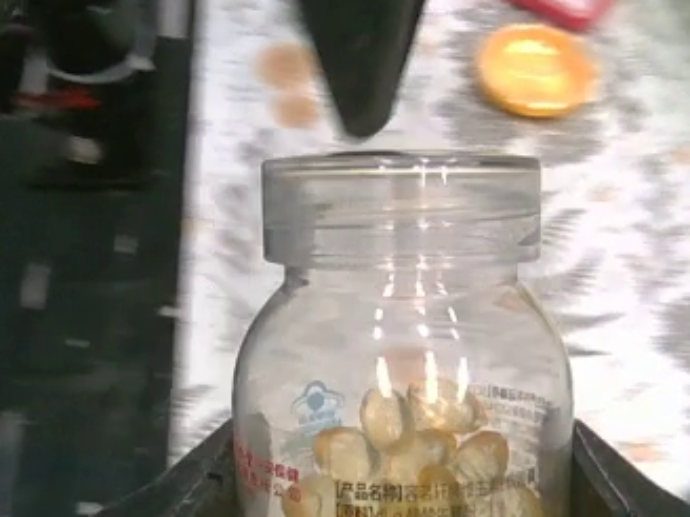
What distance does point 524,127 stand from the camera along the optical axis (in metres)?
0.518

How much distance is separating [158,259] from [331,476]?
0.374 m

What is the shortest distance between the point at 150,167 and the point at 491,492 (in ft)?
1.398

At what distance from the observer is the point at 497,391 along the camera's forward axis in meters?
0.102

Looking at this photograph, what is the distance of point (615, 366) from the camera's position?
0.421 metres

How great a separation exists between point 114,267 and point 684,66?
390mm

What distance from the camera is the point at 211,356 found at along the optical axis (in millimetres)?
425

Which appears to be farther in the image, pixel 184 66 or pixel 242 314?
pixel 184 66

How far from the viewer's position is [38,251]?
463 millimetres

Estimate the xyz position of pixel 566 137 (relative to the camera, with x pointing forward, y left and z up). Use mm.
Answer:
(514, -139, 75)

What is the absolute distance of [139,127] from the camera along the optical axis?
0.512 m

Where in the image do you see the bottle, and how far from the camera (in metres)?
(402, 511), 0.099 metres

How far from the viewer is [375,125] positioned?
209mm

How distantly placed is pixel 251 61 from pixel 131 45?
73 millimetres

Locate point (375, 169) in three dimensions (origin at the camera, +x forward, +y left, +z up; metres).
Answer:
(0.101, -0.004, 0.011)

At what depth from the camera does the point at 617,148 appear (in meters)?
0.509

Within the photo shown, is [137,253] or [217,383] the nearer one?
[217,383]

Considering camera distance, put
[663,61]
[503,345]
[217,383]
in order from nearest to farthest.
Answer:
[503,345] → [217,383] → [663,61]

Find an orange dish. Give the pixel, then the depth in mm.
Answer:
(537, 70), 529 mm
